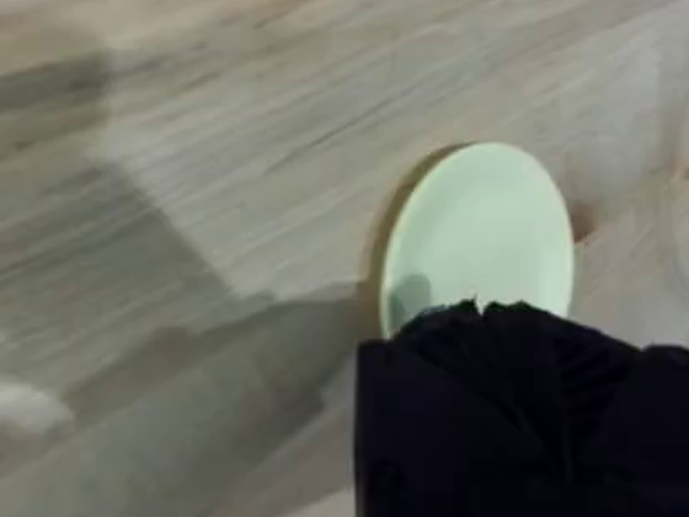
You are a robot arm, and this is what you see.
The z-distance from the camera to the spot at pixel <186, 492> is 18.5 cm.
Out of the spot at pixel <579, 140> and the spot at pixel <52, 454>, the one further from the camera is the spot at pixel <579, 140>.
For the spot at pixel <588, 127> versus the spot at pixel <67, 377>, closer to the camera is the spot at pixel <67, 377>.
